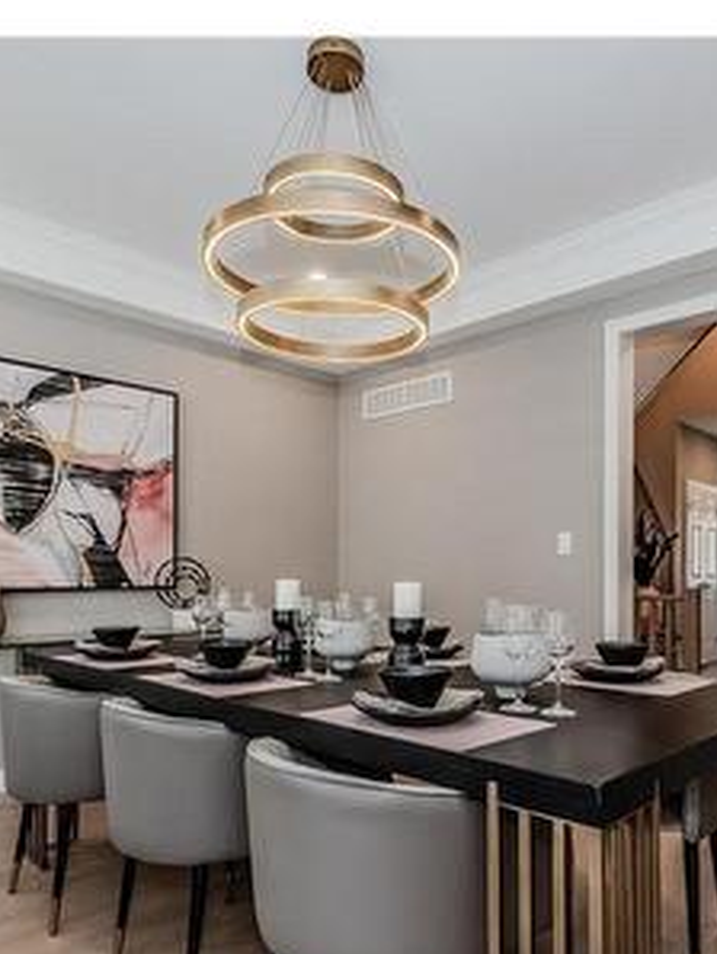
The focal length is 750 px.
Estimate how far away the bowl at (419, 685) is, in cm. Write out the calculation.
Edge pixels: (379, 676), (447, 687)
Real size ≈ 14.8 cm
Size in the image = √((447 − 379)² + (687 − 676)²) = 69 px
Depth = focal length × real size / size in the image = 750 × 14.8 / 69 = 160.9 cm
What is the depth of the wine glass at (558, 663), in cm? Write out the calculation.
Edge pixels: (558, 610), (558, 717)
Real size ≈ 26.5 cm
Size in the image = 717 − 610 = 107 px
Depth = focal length × real size / size in the image = 750 × 26.5 / 107 = 185.7 cm
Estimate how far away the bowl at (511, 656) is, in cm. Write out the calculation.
Edge pixels: (469, 659), (553, 659)
Real size ≈ 19.2 cm
Size in the image = 553 − 469 = 84 px
Depth = focal length × real size / size in the image = 750 × 19.2 / 84 = 171.4 cm
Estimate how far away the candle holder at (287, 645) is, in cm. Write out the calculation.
Edge pixels: (288, 609), (290, 674)
Real size ≈ 21.6 cm
Size in the image = √((290 − 288)² + (674 − 609)²) = 65 px
Depth = focal length × real size / size in the image = 750 × 21.6 / 65 = 249.2 cm
